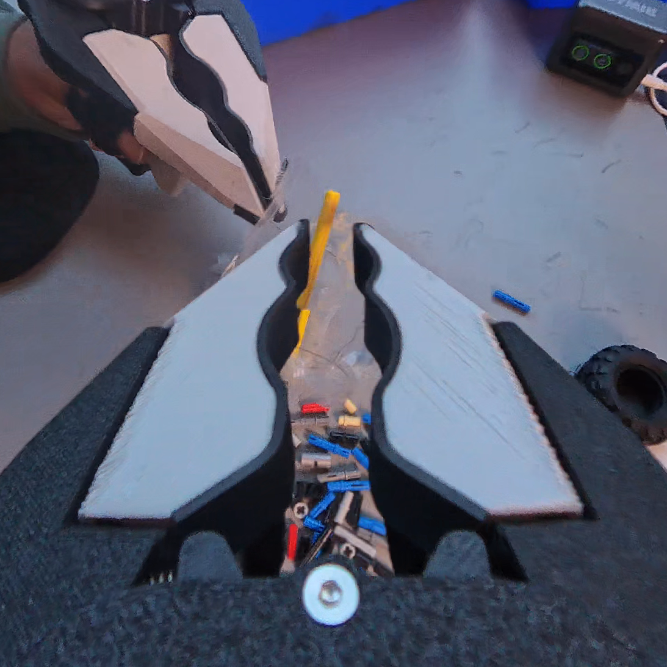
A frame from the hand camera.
| lens-to-point x=644, y=486 distance | 7.0 cm |
| point x=317, y=492 camera range | 27.0 cm |
| point x=432, y=442 observed depth | 7.5 cm |
| proximity winner point x=255, y=105 vs point x=309, y=217 | point x=255, y=105 |
| point x=626, y=369 distance from lens | 28.9 cm |
